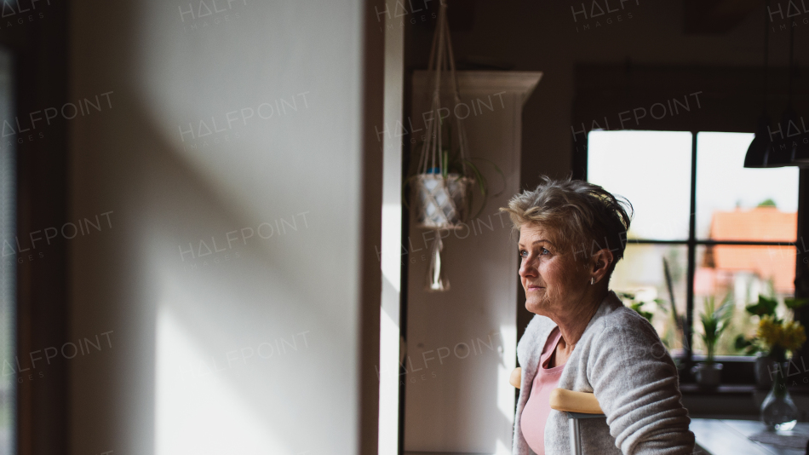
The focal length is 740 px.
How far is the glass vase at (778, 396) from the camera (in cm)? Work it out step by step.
Edge pixels: (778, 362), (778, 433)
Actual span: about 30.2 cm
Span in the image = 433 - 362 = 71 px
Depth = focal length * actual span / span in the image = 740 * 30.2 / 71 = 314.8 cm
